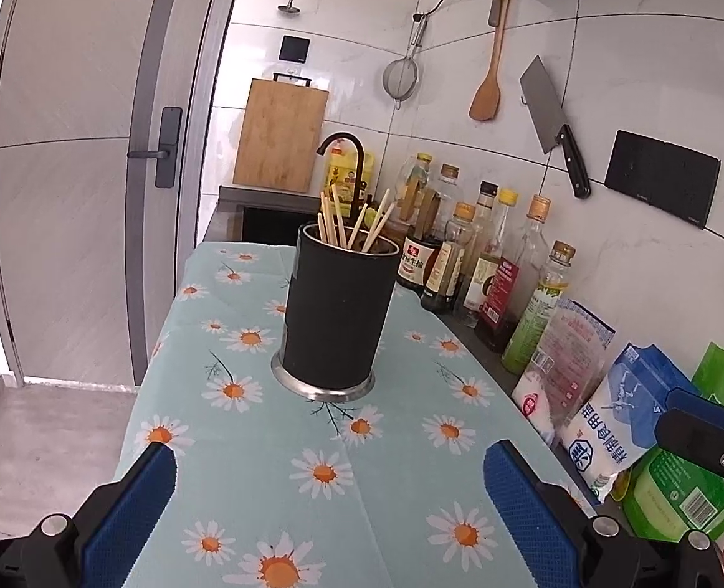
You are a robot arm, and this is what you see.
Question: Of the worktop @ (393, 545) and the black holder @ (338, 311), is the latter farther from the camera?
Answer: Yep.

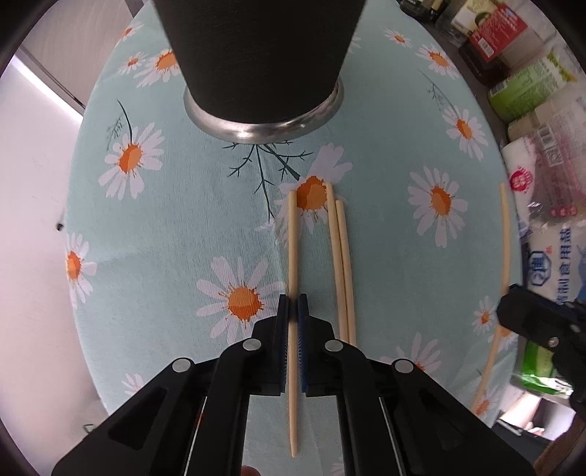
Question: Of the black holder cup @ (260, 62) and the surface at (130, 278), is the latter farther from the camera?
Answer: Yep.

